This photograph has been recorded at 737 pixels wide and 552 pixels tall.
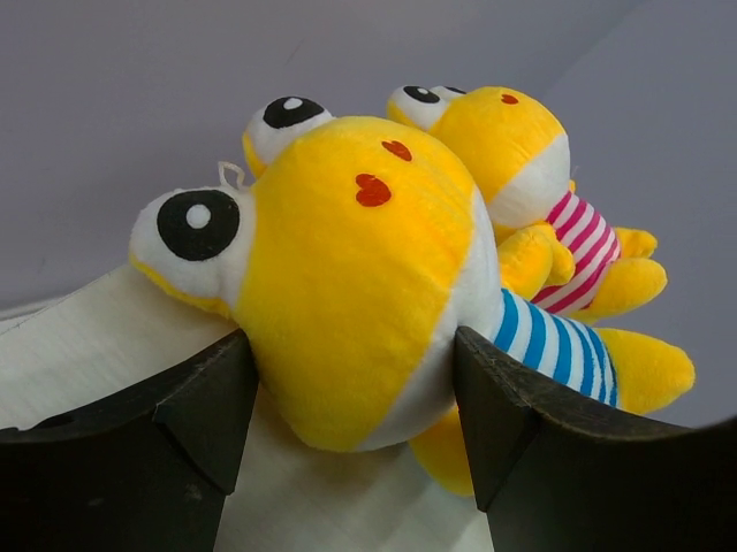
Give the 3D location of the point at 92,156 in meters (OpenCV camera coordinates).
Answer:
(-0.196, -0.088, 0.313)

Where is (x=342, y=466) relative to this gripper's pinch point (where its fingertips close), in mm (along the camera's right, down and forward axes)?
(-5, 50, 13)

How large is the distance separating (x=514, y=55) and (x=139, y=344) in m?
0.56

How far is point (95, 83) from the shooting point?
10.26 inches

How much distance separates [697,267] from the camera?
0.66 metres

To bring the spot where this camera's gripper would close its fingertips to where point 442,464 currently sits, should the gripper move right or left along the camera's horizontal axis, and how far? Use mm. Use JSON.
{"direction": "right", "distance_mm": 30}

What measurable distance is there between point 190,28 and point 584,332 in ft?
0.89

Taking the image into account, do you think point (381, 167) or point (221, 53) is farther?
point (221, 53)

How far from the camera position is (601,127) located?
693mm

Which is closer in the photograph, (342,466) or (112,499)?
(112,499)

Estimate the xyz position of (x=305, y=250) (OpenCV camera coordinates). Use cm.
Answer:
(-1.8, -0.9, 12.4)

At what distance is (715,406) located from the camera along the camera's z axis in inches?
27.33

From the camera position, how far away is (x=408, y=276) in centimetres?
12.0

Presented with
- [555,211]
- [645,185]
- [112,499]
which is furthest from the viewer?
[645,185]

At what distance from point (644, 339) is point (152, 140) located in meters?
0.34

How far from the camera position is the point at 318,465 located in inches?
6.19

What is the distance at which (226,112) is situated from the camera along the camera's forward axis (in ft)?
1.15

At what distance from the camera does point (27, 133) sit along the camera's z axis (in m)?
0.27

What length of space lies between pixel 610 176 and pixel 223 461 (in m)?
0.75

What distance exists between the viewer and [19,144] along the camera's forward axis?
0.27m

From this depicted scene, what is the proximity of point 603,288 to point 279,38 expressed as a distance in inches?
10.66

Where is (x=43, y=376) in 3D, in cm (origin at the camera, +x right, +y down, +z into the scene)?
(-8.9, 2.6, 12.1)

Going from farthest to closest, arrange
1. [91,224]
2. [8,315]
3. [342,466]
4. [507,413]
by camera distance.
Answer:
[8,315] > [91,224] > [342,466] > [507,413]

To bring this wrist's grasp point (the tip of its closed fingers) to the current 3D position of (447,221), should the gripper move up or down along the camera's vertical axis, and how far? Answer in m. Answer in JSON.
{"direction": "up", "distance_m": 0.033}

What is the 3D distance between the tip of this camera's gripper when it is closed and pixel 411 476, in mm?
72

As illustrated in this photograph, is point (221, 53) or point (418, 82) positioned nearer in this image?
point (221, 53)

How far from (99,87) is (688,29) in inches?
28.25
